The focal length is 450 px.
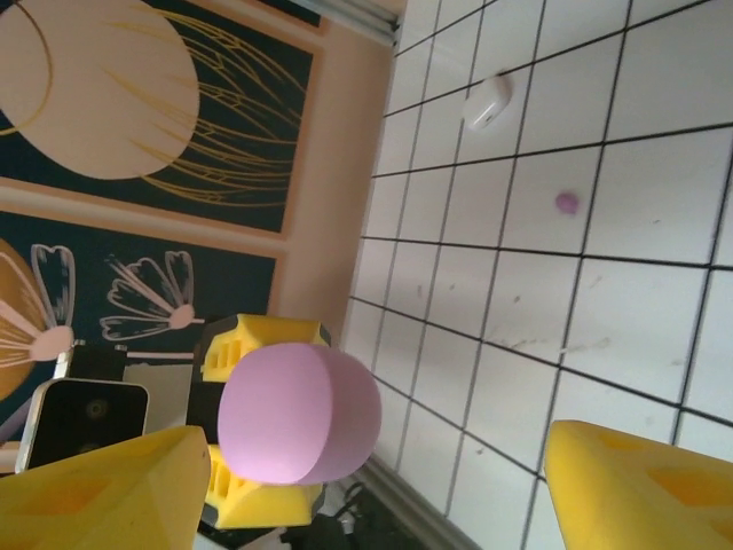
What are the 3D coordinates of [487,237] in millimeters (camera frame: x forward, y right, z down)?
(500, 134, -46)

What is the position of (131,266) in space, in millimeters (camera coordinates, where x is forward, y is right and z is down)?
(661, -345, -20)

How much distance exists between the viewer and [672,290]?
329 mm

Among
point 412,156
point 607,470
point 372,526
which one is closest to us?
point 607,470

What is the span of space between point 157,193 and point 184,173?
0.050 meters

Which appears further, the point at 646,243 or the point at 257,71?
the point at 257,71

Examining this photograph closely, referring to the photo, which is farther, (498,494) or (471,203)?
(471,203)

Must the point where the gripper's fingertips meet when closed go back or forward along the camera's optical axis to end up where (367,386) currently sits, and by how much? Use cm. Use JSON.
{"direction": "forward", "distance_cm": 3.7}

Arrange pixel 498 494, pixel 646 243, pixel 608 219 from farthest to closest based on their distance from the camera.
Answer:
1. pixel 498 494
2. pixel 608 219
3. pixel 646 243

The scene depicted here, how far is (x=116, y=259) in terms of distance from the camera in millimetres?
650

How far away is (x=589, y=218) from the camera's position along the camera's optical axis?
396 mm

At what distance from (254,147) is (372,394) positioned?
26.45 inches

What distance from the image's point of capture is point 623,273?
0.362 m

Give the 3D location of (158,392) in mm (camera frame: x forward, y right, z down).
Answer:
(216, -100, 54)

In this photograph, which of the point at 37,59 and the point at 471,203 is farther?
the point at 37,59

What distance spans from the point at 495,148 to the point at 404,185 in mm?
174

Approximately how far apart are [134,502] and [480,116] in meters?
0.525

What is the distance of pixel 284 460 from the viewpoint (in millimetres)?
121

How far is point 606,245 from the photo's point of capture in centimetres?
37.9

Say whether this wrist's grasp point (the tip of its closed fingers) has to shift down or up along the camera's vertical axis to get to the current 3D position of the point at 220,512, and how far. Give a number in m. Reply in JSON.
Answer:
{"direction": "down", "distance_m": 0.047}

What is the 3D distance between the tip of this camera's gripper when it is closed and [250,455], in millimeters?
52

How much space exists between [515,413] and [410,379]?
0.173 meters

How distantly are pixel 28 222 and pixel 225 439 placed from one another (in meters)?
0.626

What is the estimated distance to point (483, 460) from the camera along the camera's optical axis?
45.9 cm

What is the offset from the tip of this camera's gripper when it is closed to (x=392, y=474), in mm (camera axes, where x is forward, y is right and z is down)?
(492, 32, 219)

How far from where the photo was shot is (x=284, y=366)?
0.129 metres

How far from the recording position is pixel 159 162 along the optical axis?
2.181ft
